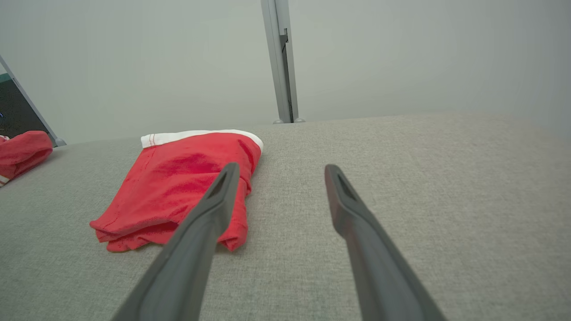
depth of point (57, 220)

The depth is 24.8 cm.

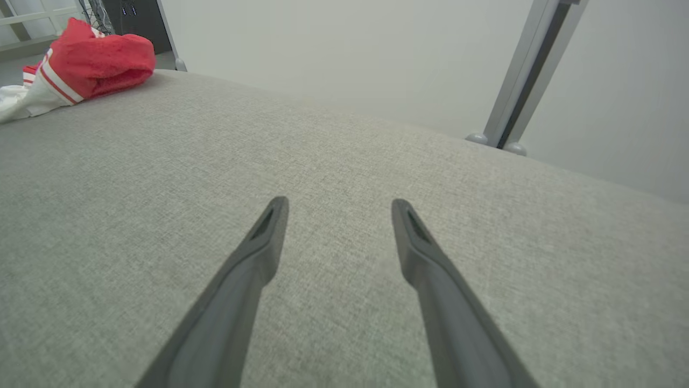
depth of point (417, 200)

The depth is 17.6 cm.

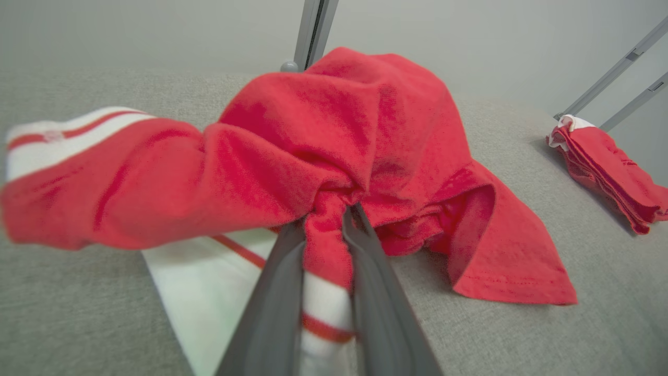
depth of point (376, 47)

The depth is 57.8 cm.

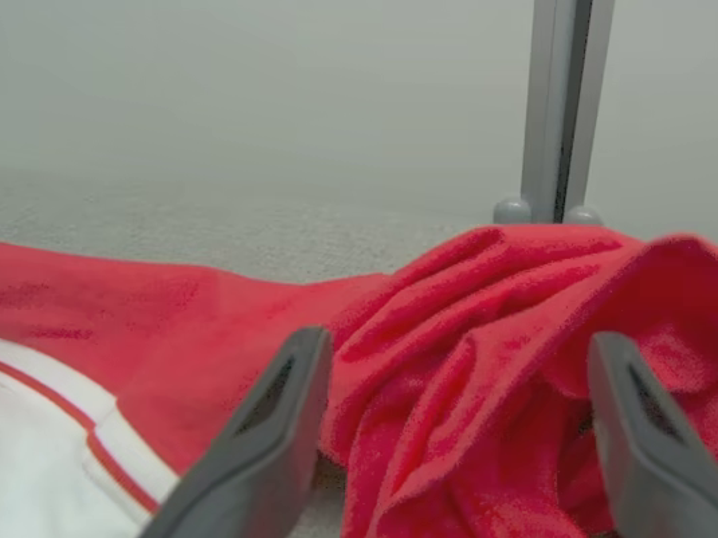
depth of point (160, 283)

The depth is 23.5 cm.

